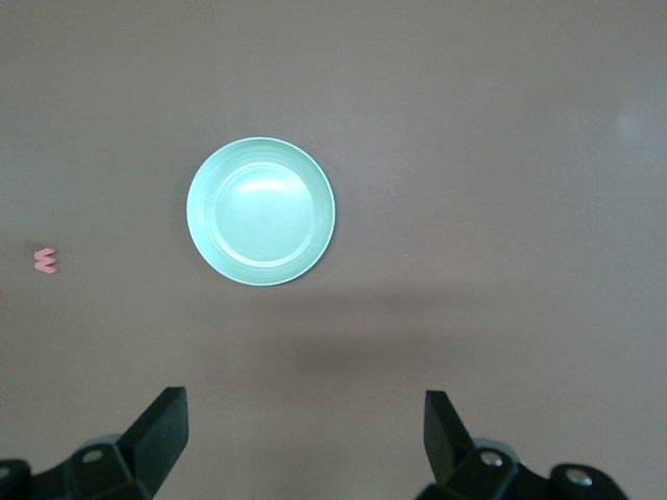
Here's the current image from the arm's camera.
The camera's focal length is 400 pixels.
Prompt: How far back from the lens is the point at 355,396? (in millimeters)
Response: 585 mm, roughly.

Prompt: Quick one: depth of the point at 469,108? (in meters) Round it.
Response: 0.55 m or so.

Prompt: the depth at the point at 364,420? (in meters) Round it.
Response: About 0.59 m from the camera.

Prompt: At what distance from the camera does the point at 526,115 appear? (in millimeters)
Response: Depth: 553 mm.

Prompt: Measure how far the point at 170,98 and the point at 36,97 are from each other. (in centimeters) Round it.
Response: ~18 cm

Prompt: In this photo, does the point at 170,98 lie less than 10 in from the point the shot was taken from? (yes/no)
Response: no

